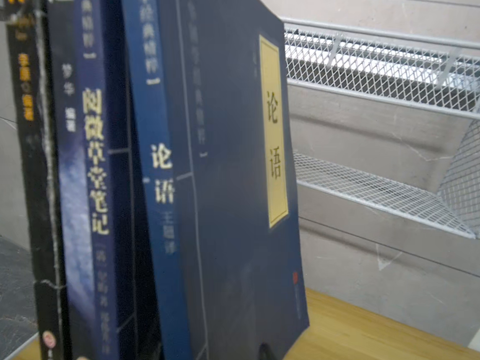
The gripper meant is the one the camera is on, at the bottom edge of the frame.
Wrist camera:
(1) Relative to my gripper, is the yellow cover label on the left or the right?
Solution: right
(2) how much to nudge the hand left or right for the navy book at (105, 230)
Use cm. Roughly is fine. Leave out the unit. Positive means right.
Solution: -3
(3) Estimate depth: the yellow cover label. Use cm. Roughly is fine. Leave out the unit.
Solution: 15
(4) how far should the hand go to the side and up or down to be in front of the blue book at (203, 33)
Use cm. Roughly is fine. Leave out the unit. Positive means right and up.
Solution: (0, 9)
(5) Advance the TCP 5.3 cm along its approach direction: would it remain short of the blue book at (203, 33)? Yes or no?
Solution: No
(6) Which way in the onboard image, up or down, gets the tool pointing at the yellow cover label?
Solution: up
